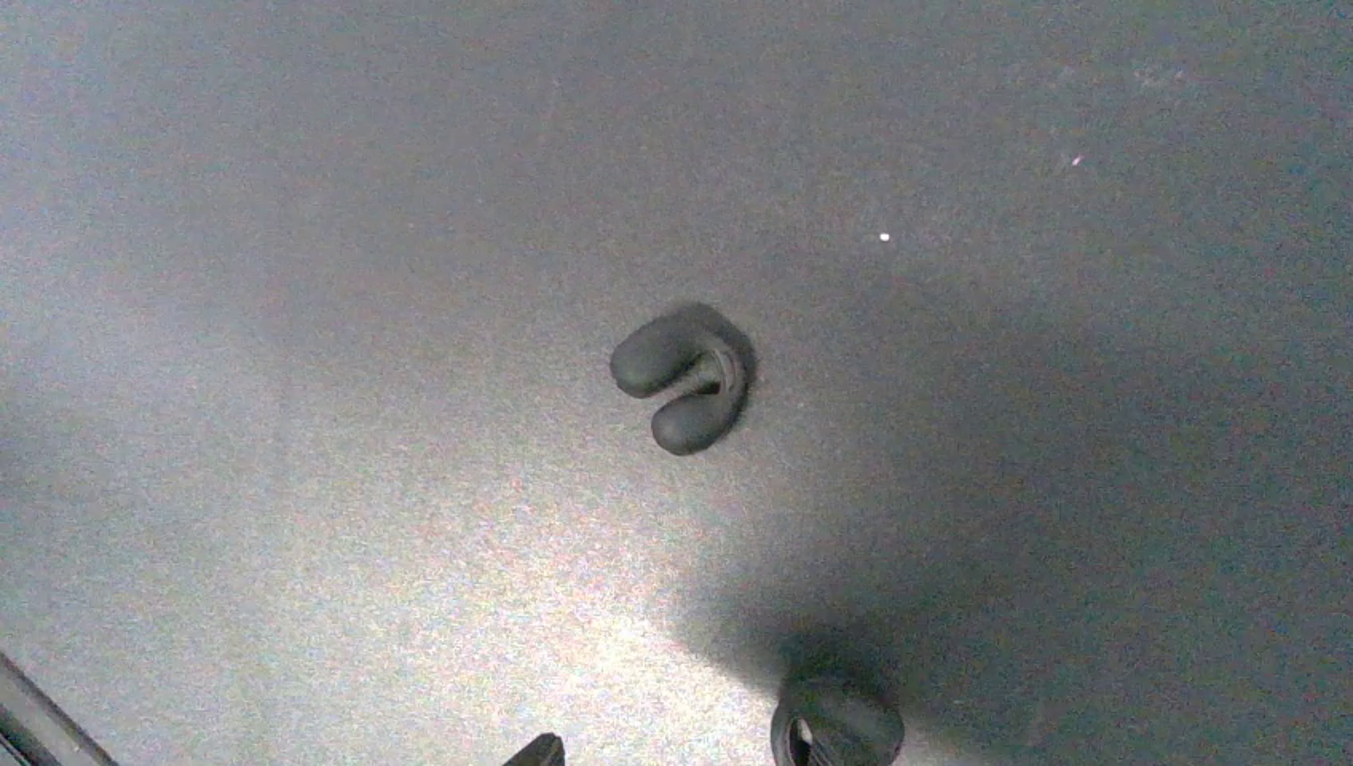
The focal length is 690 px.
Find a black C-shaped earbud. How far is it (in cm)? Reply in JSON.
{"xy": [674, 347], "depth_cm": 13.2}
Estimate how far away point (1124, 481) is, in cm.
11.5
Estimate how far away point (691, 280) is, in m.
0.14
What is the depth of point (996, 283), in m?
0.12
